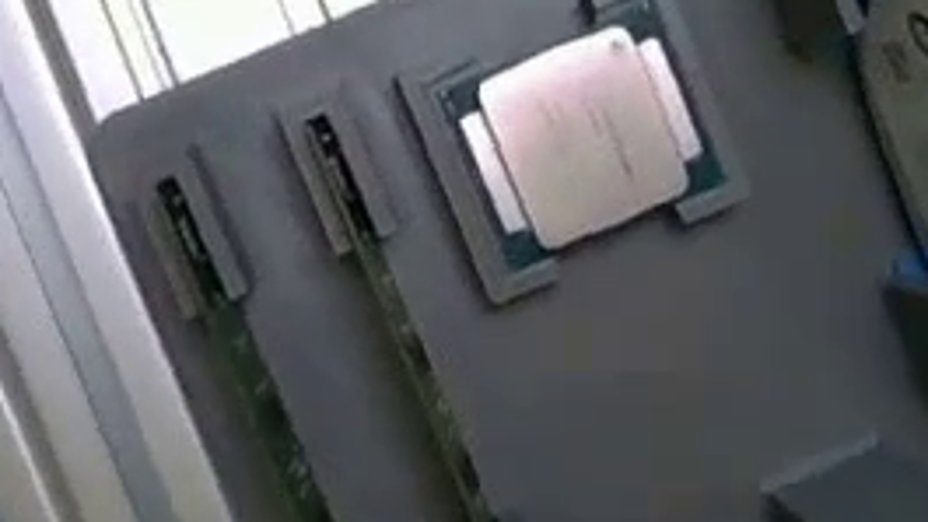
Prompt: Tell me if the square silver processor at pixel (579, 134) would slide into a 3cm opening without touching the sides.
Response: no

